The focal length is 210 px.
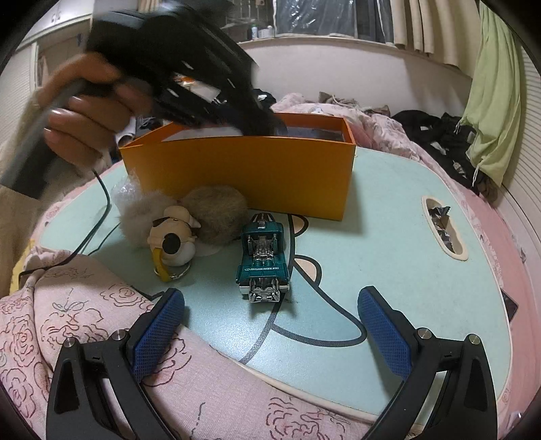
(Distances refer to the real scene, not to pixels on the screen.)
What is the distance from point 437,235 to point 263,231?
0.164m

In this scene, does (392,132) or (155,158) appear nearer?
(155,158)

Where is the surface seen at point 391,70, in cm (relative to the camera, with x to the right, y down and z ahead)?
(72.4, -95.4, 81.2)

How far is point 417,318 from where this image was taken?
0.322ft

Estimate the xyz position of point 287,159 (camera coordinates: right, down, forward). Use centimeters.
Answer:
(1.2, -5.1, 14.4)

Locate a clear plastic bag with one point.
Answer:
[127, 190]

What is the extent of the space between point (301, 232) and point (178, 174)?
12.1 centimetres

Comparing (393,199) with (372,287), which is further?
(393,199)

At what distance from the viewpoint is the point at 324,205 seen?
164mm

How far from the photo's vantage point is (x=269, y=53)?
1067mm

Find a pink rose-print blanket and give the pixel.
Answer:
[85,322]

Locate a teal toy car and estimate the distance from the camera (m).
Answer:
(264,257), 0.121 m

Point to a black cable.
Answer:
[98,223]

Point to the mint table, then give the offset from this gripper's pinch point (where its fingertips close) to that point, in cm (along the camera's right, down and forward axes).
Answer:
[389, 237], offset (9.8, -3.1, 2.5)

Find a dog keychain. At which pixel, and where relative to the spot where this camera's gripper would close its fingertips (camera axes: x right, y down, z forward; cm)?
[174, 244], offset (-6.0, -2.8, -1.1)

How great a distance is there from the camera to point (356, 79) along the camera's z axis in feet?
3.135

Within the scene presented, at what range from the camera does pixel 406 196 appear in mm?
203

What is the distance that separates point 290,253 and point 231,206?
5.3 centimetres

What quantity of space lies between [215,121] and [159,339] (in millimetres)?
162

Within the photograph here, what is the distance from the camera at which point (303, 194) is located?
0.162 meters

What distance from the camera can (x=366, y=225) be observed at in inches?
6.56

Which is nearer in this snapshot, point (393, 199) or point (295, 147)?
point (295, 147)

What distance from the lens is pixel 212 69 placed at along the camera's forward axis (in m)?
0.095
